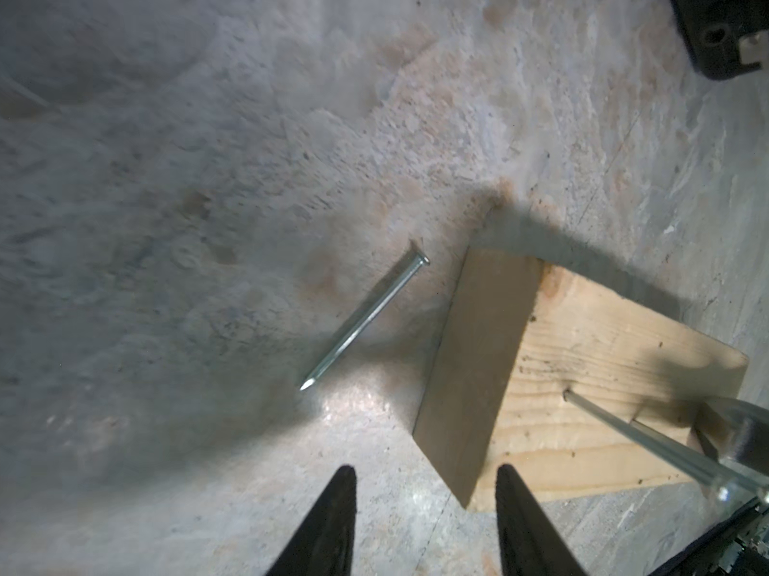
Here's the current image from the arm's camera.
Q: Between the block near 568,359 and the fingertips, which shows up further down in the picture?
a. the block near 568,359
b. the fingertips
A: b
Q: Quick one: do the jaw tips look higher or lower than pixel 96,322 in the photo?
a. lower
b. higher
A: a
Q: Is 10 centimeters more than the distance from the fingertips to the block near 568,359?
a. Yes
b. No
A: a
